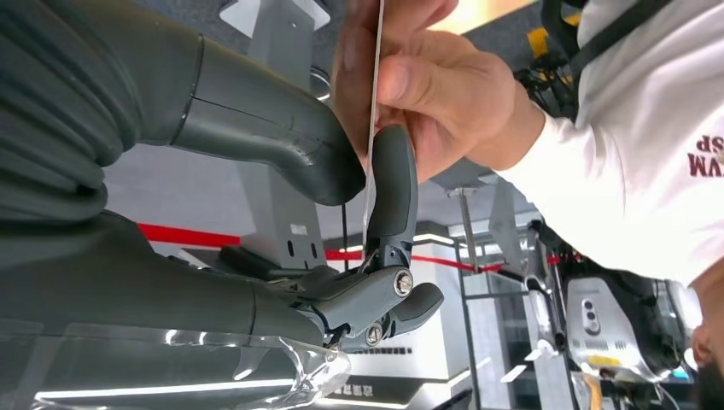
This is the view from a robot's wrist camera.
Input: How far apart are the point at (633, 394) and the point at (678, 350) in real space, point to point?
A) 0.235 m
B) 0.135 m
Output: A)
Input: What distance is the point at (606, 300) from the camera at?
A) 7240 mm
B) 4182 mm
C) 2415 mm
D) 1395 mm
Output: D)
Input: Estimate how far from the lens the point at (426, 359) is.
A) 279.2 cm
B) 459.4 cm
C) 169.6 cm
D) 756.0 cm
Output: B)
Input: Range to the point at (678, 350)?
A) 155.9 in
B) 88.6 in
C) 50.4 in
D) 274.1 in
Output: C)
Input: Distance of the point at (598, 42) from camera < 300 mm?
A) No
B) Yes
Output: A)
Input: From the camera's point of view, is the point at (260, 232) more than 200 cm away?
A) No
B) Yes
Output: A)
